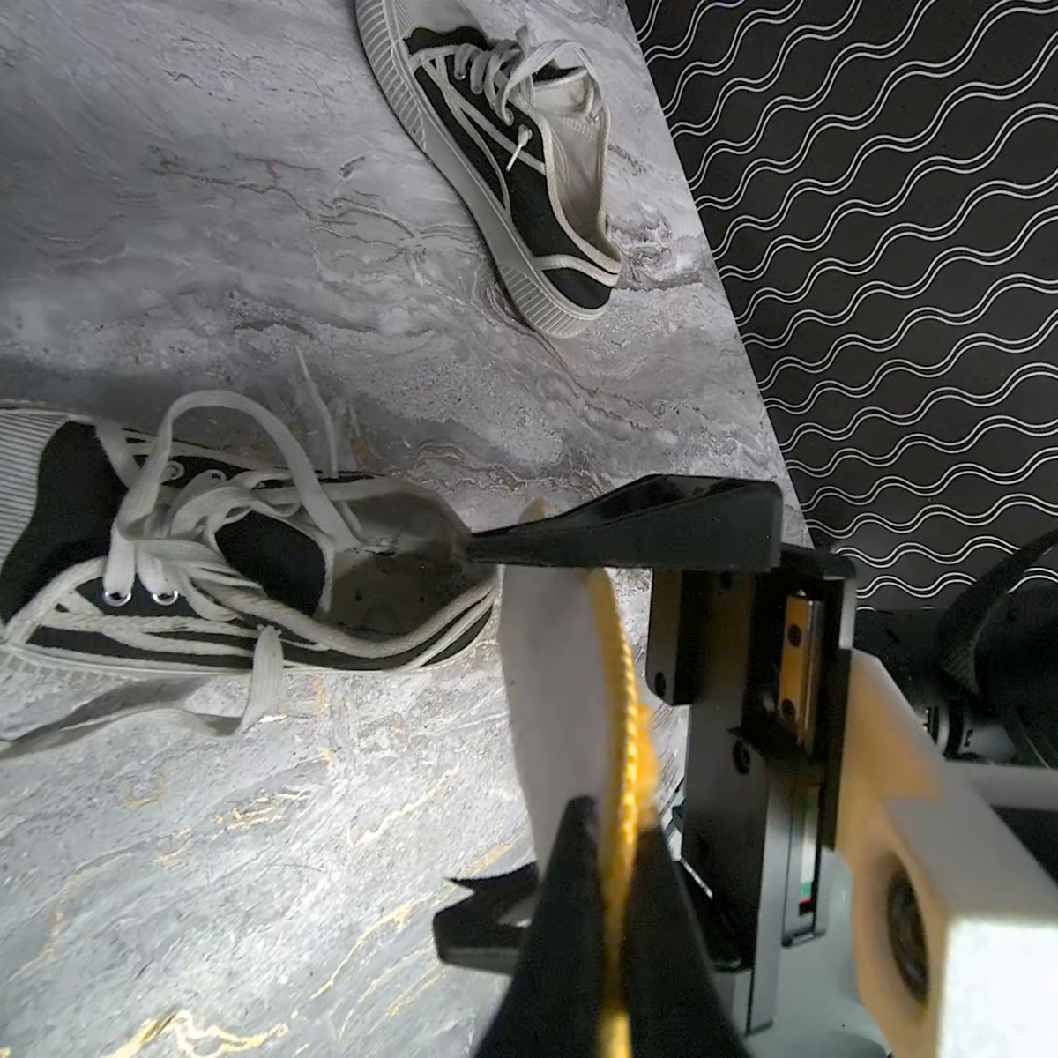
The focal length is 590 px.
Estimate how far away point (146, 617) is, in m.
0.224
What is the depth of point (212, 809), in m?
0.268
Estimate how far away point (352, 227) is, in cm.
35.9
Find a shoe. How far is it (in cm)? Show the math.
Position in the image: (503, 115)
Edge pixels: (448, 178), (598, 85)
Size in pixels = √((598 - 448)² + (178 - 85)²) = 176 px
True size ≈ 11.3 cm
Distance = focal length · true size / size in pixels = 590 · 11.3 / 176 = 37.9 cm
